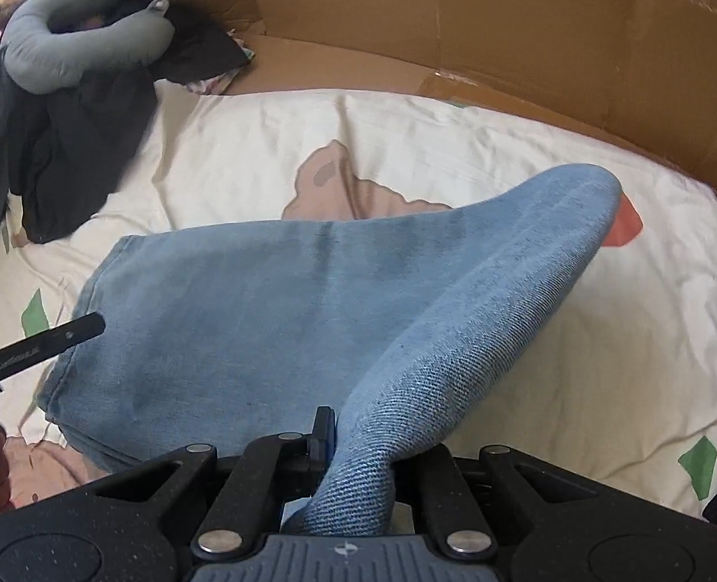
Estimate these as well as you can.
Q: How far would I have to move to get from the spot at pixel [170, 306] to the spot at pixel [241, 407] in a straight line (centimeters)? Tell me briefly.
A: roughly 10.7 centimeters
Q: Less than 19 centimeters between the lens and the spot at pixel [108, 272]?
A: No.
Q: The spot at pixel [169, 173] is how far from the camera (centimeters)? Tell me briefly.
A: It's roughly 45.0 centimeters from the lens.
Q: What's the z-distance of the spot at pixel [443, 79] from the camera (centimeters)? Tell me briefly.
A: I'd say 46.4 centimeters.
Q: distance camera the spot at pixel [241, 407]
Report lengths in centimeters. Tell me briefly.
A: I'd estimate 32.5 centimeters.
